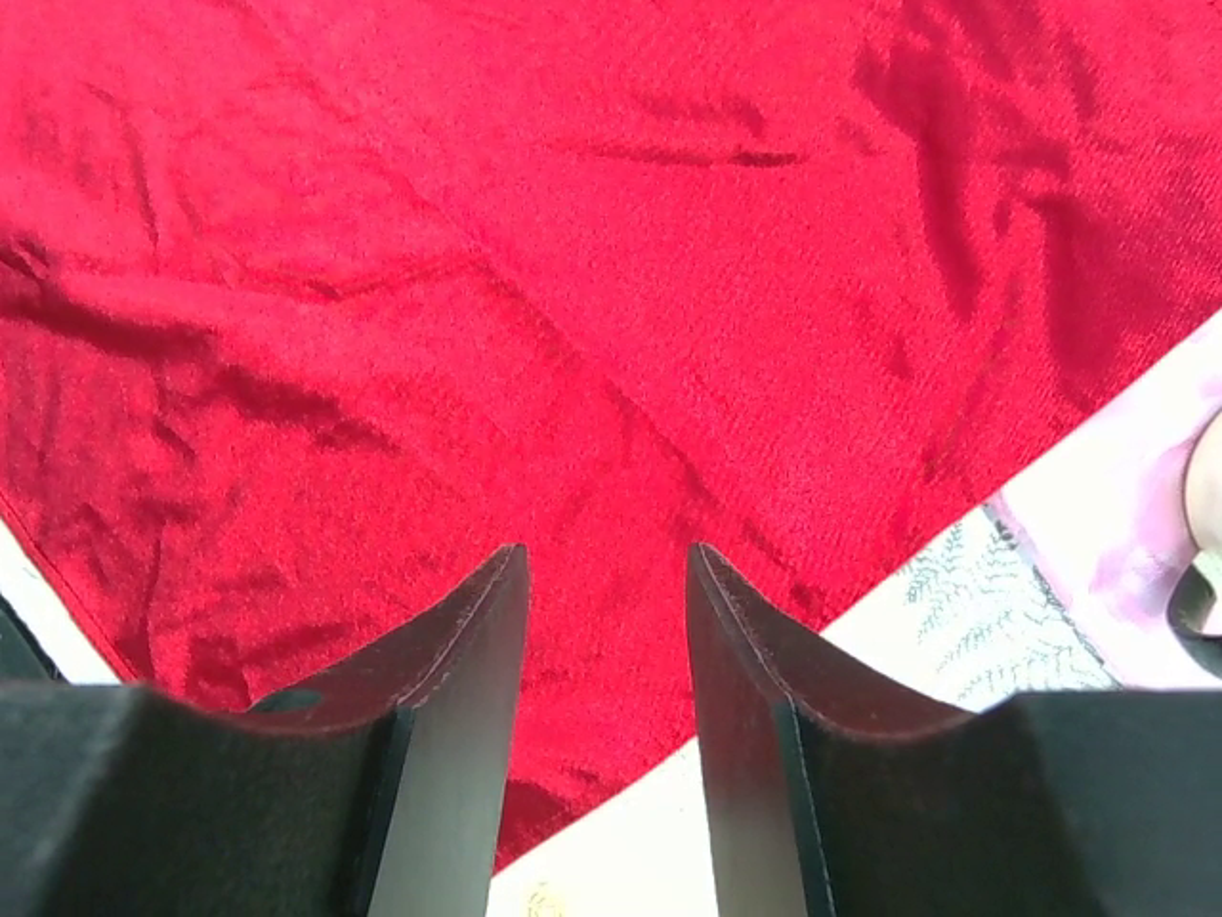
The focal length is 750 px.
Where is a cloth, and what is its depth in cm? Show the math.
Pixel: (1096, 507)
Edge pixels: (997, 501), (1182, 501)
Apparent size = 1182 − 997 = 185 px
Actual size ≈ 6.4 cm
Distance = focal length × actual size / apparent size = 750 × 6.4 / 185 = 25.9 cm
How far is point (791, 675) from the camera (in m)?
0.084
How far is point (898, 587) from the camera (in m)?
0.272
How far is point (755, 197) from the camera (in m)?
0.273
